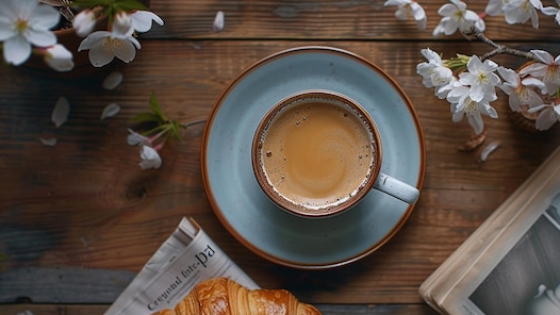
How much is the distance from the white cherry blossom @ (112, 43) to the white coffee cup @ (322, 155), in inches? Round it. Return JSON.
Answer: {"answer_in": 6}
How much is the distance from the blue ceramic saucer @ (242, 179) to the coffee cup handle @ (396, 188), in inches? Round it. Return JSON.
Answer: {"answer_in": 4}
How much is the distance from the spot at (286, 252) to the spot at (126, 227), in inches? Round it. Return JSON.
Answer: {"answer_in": 5}
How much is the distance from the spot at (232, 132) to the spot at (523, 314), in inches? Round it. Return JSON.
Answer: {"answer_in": 10}
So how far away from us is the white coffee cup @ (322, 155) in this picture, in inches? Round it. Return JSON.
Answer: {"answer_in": 26}
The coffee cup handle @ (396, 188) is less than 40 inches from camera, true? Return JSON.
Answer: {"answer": true}
